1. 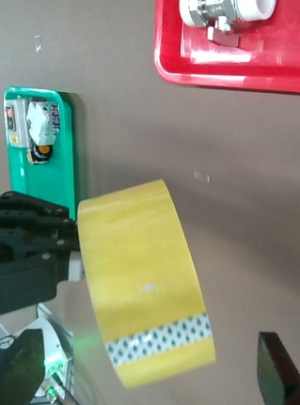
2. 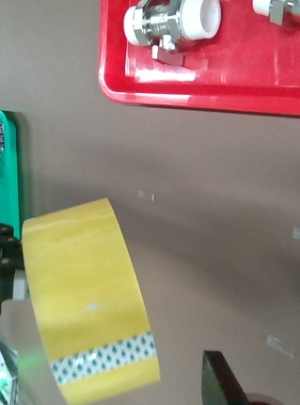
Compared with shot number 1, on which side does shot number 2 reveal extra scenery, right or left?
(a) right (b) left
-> (a)
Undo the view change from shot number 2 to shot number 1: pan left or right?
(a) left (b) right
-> (b)
